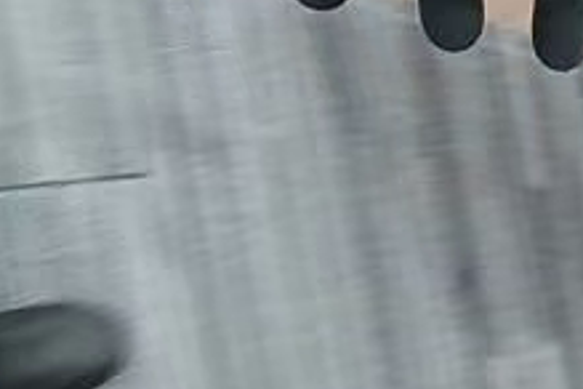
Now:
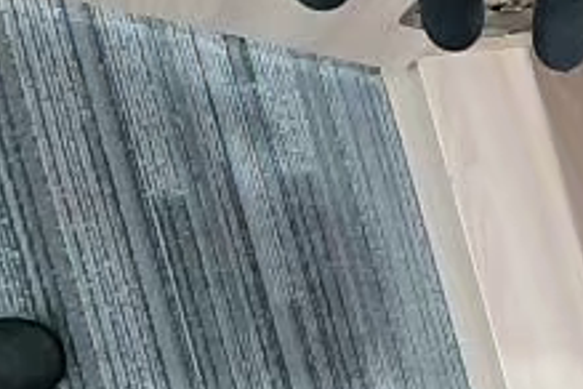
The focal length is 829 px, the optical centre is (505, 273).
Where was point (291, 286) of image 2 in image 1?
out of view
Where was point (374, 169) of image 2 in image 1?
out of view
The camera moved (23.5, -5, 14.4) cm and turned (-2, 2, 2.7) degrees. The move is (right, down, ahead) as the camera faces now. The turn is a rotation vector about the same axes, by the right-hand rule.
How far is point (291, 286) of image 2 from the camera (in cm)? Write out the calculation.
In image 1: out of view, so can't triangulate
Depth by eye ≈ 62.8 cm
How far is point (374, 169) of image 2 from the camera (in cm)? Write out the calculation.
In image 1: out of view, so can't triangulate
Depth by eye ≈ 67.0 cm
